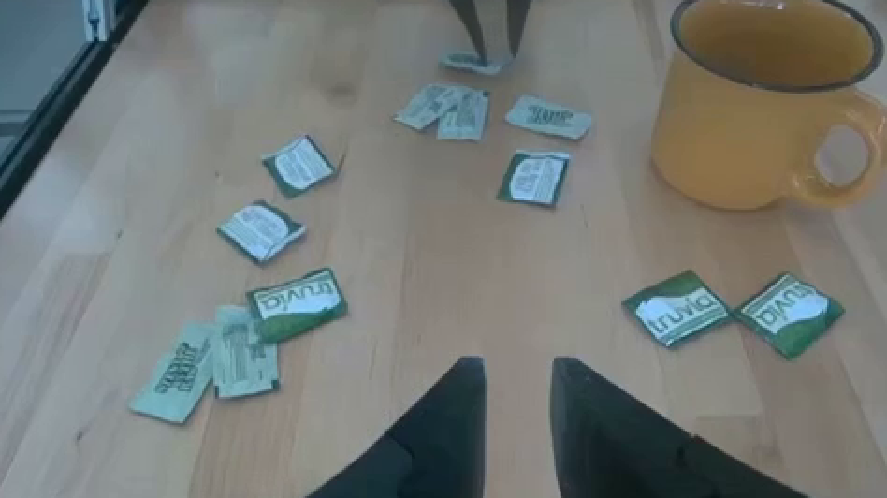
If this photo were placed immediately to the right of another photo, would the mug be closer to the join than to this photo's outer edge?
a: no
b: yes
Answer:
a
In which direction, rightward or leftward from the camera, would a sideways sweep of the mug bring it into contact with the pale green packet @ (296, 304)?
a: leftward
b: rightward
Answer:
a
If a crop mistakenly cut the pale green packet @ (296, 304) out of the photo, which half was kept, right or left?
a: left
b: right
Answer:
b
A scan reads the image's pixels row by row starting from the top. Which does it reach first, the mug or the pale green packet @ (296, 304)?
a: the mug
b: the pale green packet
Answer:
a
